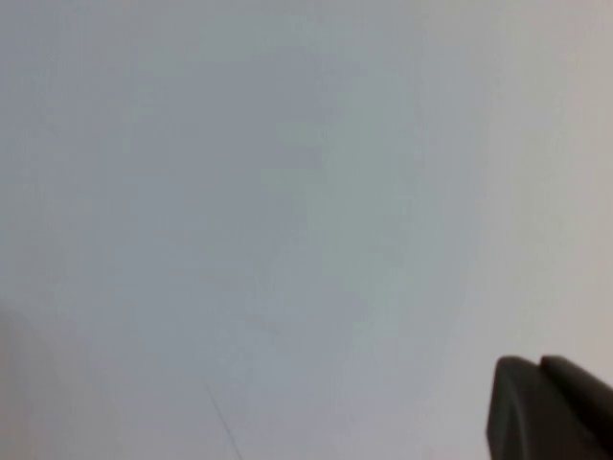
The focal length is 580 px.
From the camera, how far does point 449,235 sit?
49.0 centimetres

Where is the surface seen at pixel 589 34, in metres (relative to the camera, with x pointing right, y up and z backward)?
(0.215, 0.158, -0.442)

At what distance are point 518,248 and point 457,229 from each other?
0.055 meters

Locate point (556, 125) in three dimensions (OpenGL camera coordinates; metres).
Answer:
(0.200, 0.093, -0.464)

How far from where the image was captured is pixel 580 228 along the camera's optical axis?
0.488 metres

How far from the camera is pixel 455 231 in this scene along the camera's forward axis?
0.489 metres

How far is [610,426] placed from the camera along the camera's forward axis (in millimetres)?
90

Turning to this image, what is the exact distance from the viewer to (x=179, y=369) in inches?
20.05

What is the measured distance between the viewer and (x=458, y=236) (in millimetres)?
490

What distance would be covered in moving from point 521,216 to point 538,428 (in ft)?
1.400

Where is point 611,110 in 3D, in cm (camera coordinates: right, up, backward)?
(24.0, 10.4, -45.9)

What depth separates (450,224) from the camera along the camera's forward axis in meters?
0.488

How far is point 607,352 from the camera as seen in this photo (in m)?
0.510

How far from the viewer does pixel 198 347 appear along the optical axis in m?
0.506
